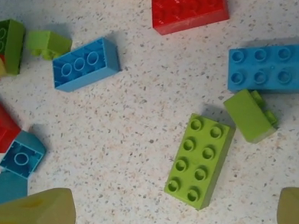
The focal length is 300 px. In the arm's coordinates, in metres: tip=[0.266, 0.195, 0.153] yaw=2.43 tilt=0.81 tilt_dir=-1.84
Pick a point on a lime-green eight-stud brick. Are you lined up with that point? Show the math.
Lime-green eight-stud brick: at (199, 161)
Spot straight below the gripper: (255, 183)
Gap right in the picture ~ -0.036 m
Gap up in the picture ~ 0.016 m
Picture right, in the arm's axes = (cos(yaw), sin(yaw)) = (cos(2.43), sin(2.43)) = (-0.757, 0.653)
Picture up, in the arm's axes = (-sin(yaw), cos(yaw)) = (-0.653, -0.757)
Move = gap right * picture right + gap up * picture up = -0.036 * (-0.757, 0.653) + 0.016 * (-0.653, -0.757) = (0.017, -0.036) m
Goal = tip + move = (0.266, 0.195) + (0.017, -0.036) = (0.283, 0.159) m
Length of the move = sqrt(0.017**2 + (-0.036)**2) = 0.040 m
Lined up (within 0.02 m)? 0.040 >= 0.02, so no
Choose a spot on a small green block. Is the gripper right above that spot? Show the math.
Small green block: at (252, 114)
Spot straight below the gripper: (255, 183)
Gap right in the picture ~ 0.007 m
Gap up in the picture ~ 0.046 m
Picture right, in the arm's axes = (cos(yaw), sin(yaw)) = (cos(2.43), sin(2.43)) = (-0.757, 0.653)
Picture up, in the arm's axes = (-sin(yaw), cos(yaw)) = (-0.653, -0.757)
Move = gap right * picture right + gap up * picture up = 0.007 * (-0.757, 0.653) + 0.046 * (-0.653, -0.757) = (-0.035, -0.030) m
Goal = tip + move = (0.266, 0.195) + (-0.035, -0.030) = (0.231, 0.165) m
Length of the move = sqrt((-0.035)**2 + (-0.030)**2) = 0.046 m
Lined up (within 0.02 m)? 0.046 >= 0.02, so no
